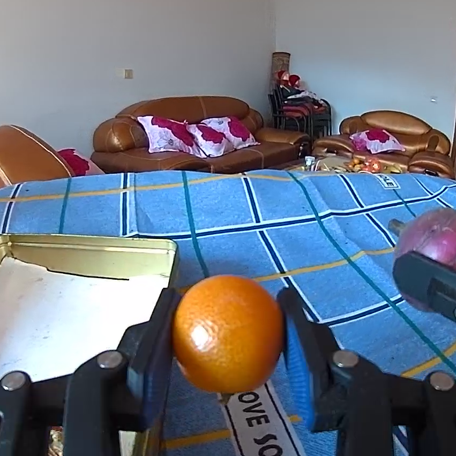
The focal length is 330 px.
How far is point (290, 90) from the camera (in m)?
3.867
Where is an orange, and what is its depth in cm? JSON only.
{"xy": [230, 325], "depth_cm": 9.0}
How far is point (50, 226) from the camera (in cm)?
33.9
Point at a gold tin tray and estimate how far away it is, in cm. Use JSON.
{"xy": [128, 262], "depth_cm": 28.8}
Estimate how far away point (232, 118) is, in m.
3.158
